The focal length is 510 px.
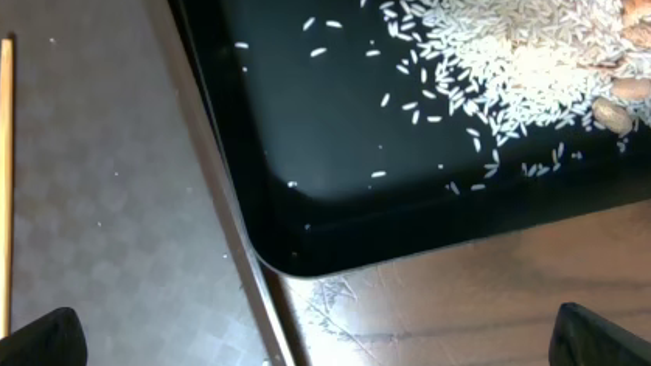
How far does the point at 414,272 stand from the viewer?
0.254m

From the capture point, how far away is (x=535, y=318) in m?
0.259

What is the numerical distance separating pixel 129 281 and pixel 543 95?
219 mm

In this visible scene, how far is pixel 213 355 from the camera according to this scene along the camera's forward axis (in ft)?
0.854

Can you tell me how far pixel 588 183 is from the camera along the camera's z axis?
23.1 centimetres

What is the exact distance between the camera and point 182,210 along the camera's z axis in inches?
9.68

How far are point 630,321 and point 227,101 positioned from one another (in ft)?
0.743

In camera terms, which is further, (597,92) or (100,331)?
(100,331)

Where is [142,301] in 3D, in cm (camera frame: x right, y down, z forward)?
(-9.3, 6.0, 25.5)

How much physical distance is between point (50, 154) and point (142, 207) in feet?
0.169

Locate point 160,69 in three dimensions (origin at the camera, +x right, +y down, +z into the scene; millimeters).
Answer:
(-78, -54, 233)

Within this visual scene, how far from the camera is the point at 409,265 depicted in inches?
9.99

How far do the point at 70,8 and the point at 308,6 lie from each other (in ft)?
0.365

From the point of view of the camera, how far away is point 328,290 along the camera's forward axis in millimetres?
256

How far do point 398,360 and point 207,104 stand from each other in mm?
160

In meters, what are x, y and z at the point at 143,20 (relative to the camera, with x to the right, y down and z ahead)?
(-0.085, -0.076, 0.229)

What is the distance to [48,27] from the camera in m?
0.229

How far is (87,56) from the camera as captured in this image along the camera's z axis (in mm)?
232

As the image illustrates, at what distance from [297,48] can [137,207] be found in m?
0.110

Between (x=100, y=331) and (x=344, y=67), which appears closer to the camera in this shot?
(x=344, y=67)
